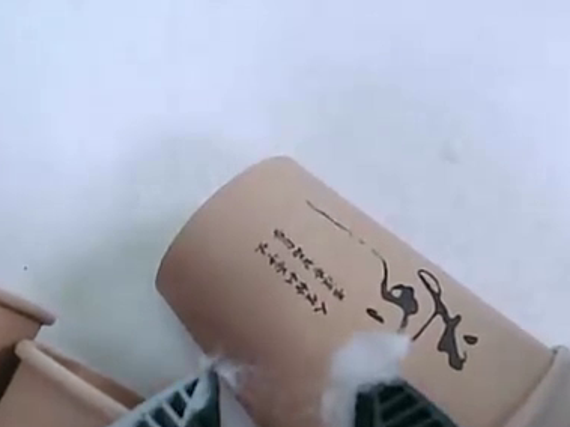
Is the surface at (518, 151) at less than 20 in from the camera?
Yes.

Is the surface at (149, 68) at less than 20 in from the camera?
Yes.

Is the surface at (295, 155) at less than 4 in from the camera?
No.

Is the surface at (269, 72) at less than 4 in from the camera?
No.

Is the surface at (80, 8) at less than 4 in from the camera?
No.

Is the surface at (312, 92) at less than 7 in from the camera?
No.

